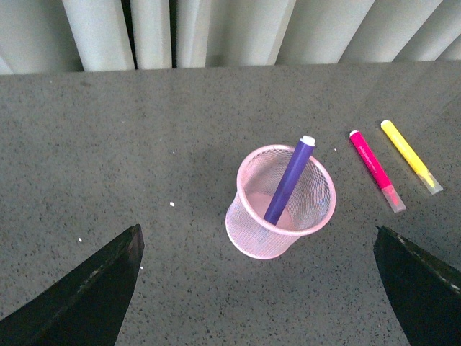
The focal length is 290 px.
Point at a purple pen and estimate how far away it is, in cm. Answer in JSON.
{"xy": [306, 144], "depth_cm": 25.3}
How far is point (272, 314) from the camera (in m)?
0.28
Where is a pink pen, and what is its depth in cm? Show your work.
Pixel: (361, 144)
Edges: (353, 131), (400, 210)
Apparent span = √((400 - 353)² + (210 - 131)²) = 92 px
Real span ≈ 13.1 cm
Depth = focal length · real span / apparent span = 290 · 13.1 / 92 = 41.3 cm
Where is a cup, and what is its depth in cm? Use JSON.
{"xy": [263, 241], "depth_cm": 26.0}
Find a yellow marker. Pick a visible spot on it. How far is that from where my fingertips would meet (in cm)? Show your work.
Where the fingertips would meet: at (255, 237), depth ≈ 10.2 cm
Yellow marker: at (420, 169), depth ≈ 42.0 cm
Ahead = object depth - fingertip depth = 42.0 - 10.2 = 31.8 cm
Right of the fingertips ≈ 27.1 cm
Down from the fingertips ≈ -3.3 cm
Straight-line distance = √(ahead² + right² + down²) = √(31.8² + 27.1² + (-3.3)²) = 41.9 cm
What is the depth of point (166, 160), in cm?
36.3
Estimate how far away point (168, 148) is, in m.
0.37
